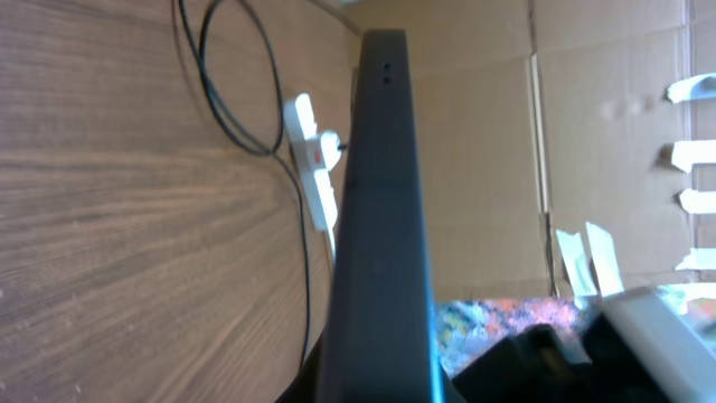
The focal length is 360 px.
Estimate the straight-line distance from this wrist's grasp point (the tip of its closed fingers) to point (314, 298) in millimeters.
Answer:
458

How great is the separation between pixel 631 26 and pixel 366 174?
1.025 meters

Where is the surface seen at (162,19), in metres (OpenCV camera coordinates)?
(-0.162, -0.151, 0.298)

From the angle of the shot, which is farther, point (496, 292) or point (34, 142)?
point (496, 292)

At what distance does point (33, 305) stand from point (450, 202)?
866mm

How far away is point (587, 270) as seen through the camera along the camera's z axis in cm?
89.9

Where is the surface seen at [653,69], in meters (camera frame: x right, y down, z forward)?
(0.663, -0.297, 0.808)

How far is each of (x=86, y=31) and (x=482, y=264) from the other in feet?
3.012

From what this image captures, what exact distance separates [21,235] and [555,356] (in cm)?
27.5

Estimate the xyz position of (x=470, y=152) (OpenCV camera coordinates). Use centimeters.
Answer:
(28.1, -12.5, 91.9)

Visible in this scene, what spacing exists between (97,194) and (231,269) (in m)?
0.149

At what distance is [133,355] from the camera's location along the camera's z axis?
23.7 centimetres

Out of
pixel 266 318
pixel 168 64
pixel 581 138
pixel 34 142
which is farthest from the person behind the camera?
pixel 581 138

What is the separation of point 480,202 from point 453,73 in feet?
1.081

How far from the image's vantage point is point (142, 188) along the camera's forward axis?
260mm

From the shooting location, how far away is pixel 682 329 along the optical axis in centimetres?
11.9

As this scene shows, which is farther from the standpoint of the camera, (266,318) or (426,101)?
(426,101)

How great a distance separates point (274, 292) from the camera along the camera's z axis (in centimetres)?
42.6

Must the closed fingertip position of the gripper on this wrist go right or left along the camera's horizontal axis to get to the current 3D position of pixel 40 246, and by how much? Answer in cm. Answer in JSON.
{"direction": "left", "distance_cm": 16.8}

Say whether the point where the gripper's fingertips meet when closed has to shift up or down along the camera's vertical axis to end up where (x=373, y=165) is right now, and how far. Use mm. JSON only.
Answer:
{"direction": "up", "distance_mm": 41}

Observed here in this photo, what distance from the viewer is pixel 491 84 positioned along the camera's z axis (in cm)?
88.4

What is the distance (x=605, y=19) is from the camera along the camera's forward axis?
2.665 ft

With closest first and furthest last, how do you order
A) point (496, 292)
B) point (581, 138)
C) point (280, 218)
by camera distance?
point (280, 218) < point (581, 138) < point (496, 292)

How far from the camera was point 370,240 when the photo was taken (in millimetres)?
65

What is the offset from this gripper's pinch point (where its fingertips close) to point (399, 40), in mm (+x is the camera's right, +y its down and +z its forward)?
(15, -88, 26)

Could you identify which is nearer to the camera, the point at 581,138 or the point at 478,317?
the point at 581,138

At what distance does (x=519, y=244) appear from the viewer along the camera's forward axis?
92.4 cm
